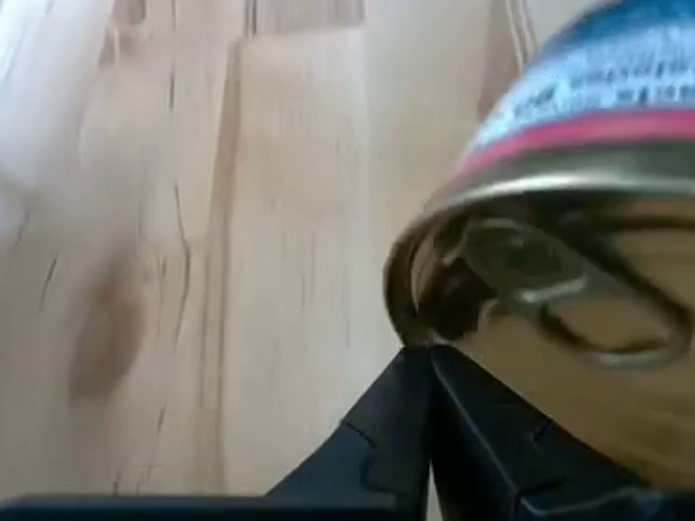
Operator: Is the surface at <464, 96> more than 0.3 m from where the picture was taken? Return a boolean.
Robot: False
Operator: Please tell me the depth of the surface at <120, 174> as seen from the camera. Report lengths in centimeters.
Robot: 17.4 cm
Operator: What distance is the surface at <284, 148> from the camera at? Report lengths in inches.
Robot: 6.7 in
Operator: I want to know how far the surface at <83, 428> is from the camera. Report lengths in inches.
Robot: 5.4 in
